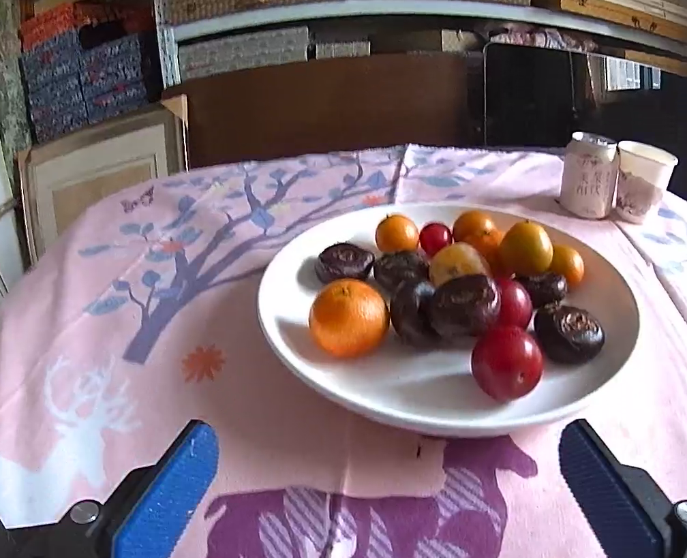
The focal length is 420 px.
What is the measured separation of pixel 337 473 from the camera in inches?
7.51

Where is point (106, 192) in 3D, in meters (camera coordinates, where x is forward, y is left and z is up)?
(1.132, 0.736, 0.275)

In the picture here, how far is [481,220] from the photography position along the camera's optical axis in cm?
32.8

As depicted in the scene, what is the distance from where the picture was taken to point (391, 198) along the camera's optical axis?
1.563 ft

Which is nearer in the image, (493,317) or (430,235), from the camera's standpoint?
(493,317)

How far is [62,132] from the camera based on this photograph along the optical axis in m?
1.171

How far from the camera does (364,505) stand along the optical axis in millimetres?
175

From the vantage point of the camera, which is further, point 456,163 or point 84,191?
point 84,191

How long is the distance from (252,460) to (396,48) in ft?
4.218

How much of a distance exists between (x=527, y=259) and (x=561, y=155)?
47.2 cm

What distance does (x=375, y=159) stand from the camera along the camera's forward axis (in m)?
0.592

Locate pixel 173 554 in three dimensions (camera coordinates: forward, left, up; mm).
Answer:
(154, 84, -126)

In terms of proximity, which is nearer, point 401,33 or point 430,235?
point 430,235

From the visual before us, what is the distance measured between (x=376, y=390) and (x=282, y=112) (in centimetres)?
107.8

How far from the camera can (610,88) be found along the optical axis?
3.293 ft

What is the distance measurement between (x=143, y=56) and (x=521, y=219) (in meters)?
1.284

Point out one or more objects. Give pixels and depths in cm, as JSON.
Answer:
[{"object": "red plum", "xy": [508, 363], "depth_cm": 19.4}, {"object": "fruits", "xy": [455, 288], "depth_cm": 22.4}, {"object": "orange", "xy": [349, 315], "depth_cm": 22.9}]

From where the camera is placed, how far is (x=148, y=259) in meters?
0.404
